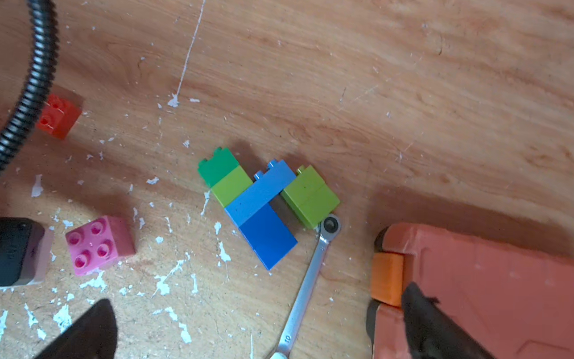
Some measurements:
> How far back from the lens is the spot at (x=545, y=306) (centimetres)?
About 24 centimetres.
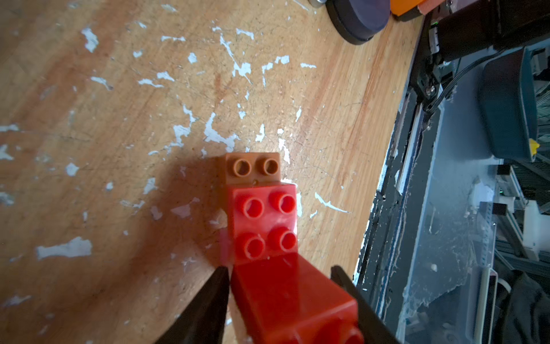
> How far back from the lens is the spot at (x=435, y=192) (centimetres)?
About 28 centimetres.
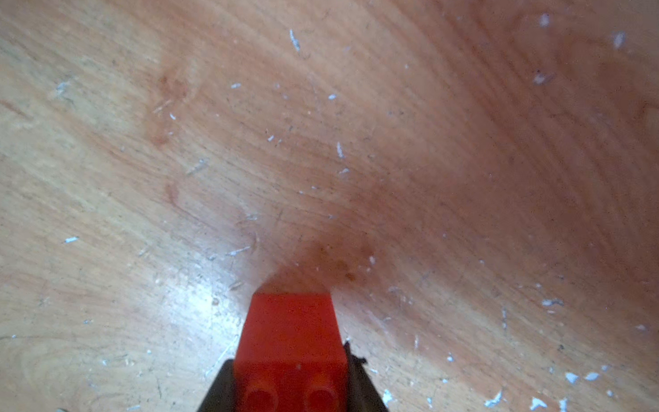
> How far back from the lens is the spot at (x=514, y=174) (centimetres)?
About 12 centimetres.
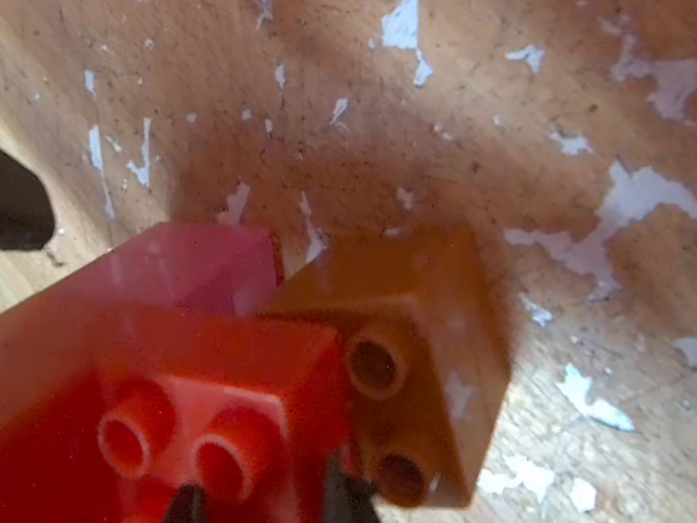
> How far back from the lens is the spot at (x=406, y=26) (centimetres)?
About 13 centimetres.
